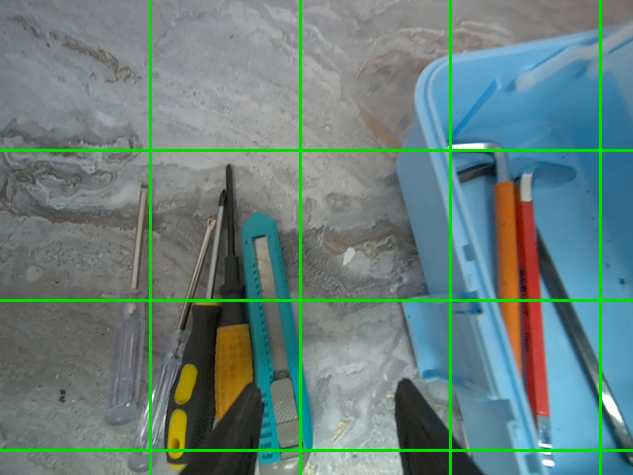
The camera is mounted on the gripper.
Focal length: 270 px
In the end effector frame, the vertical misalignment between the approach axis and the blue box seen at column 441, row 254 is 1.7 cm up.
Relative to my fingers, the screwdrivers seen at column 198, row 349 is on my left.
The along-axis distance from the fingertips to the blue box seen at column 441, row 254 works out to 6.8 cm.
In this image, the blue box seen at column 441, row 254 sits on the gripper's right.
